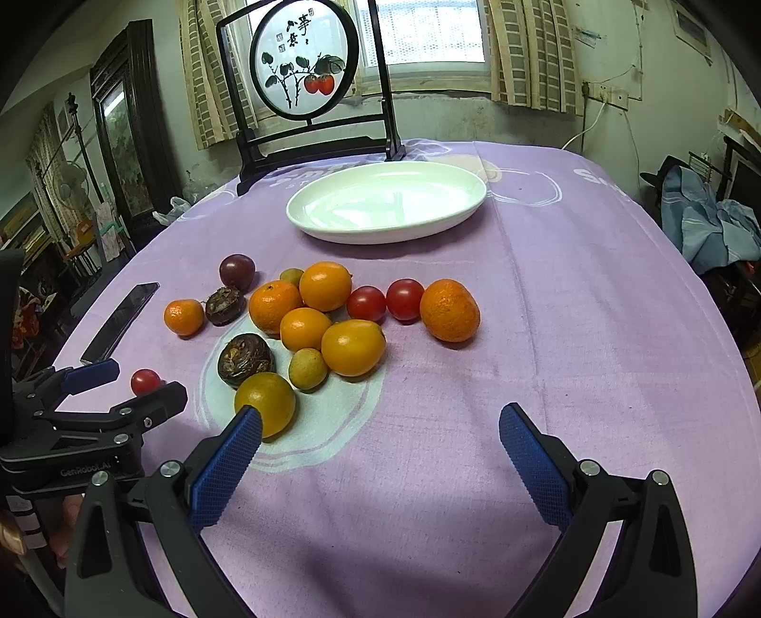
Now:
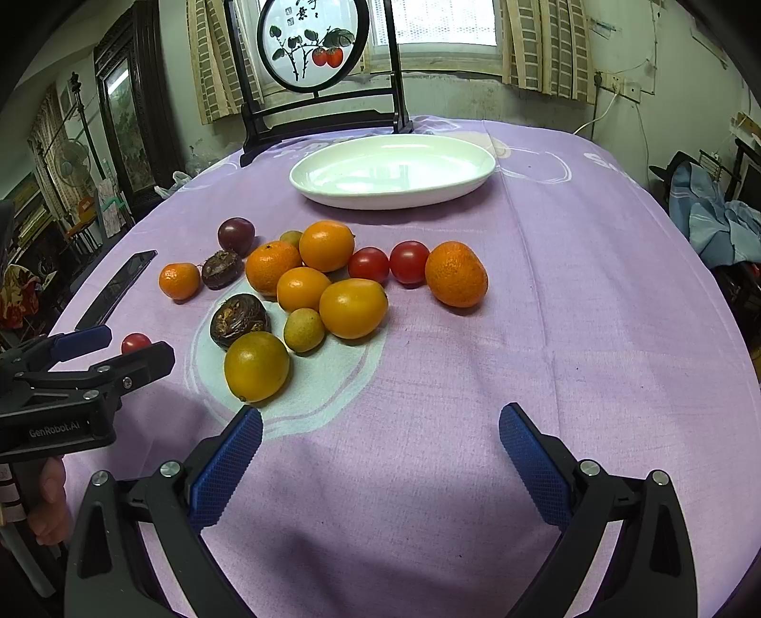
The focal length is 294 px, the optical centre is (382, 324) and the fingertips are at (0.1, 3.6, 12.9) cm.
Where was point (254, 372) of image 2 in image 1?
[264, 411]
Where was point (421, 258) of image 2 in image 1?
[416, 296]
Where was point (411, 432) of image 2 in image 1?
[410, 462]
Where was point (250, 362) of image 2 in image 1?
[259, 403]
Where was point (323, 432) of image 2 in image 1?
[329, 465]
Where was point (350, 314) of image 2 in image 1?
[350, 354]
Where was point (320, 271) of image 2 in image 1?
[320, 311]
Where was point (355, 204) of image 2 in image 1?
[351, 239]
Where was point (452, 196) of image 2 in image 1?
[444, 227]
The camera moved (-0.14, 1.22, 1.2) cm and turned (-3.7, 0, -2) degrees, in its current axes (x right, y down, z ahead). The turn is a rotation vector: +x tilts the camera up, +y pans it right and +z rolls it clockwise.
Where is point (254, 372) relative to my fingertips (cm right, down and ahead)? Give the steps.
Same point in image 1: (264, 411)
Lens distortion: too large to triangulate
Depth ~ 14.5 cm
Right of the camera ~ -6.8 cm
Down from the camera ~ 2.6 cm
Offset = (right, down, depth) - fingertips = (-6.8, 2.6, 14.5) - (0.1, 3.6, 12.9) = (-6.9, -1.0, 1.6) cm
Between the fingers? no
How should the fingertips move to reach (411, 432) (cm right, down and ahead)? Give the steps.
Same point in image 1: (410, 462)
Lens distortion: small
Corrected for the turn = (410, 462) rotated by (3.7, 0, 2) degrees = (405, 440)
Disparity in y = 440 - 432 = 8 px, too small to triangulate
Depth ~ 14.1 cm
Right of the camera ~ 1.5 cm
Down from the camera ~ 5.5 cm
Offset = (right, down, depth) - fingertips = (1.5, 5.5, 14.1) - (0.1, 3.6, 12.9) = (1.4, 1.9, 1.2) cm
Between the fingers? no
